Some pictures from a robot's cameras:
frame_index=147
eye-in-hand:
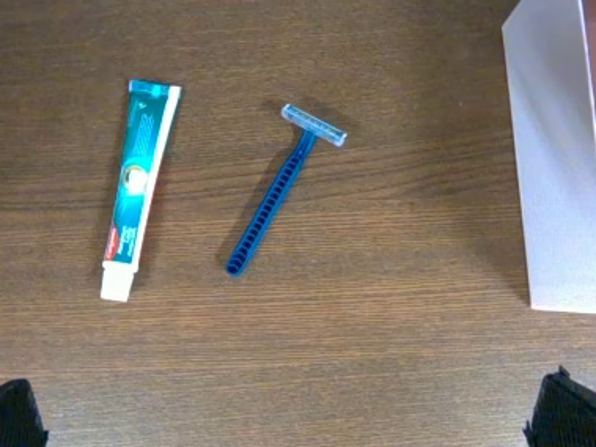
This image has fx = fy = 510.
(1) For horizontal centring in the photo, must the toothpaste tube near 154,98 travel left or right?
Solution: Right.
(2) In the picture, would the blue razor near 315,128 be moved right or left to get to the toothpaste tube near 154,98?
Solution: Left.
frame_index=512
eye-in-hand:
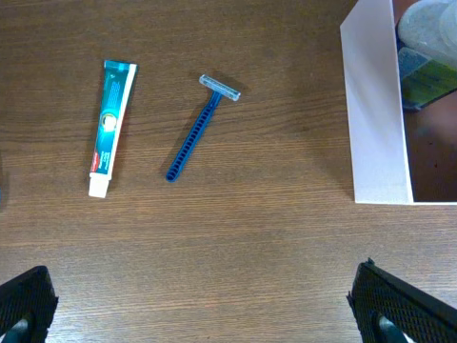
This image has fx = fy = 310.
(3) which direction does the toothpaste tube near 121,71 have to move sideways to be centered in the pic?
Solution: Right.
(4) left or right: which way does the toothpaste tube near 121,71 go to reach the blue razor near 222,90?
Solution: Right.
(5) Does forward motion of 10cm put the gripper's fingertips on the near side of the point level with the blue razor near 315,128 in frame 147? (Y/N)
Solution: Y.
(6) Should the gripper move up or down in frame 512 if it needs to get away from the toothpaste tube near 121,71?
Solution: Down.
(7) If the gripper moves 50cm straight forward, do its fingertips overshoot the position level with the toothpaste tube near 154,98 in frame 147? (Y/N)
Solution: Y.
